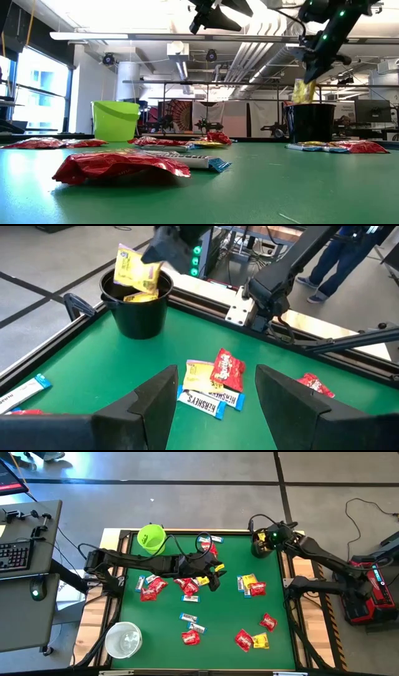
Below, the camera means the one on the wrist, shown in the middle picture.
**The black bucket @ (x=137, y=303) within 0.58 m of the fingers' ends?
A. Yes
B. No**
A.

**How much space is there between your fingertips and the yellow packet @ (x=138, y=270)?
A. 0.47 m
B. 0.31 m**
B.

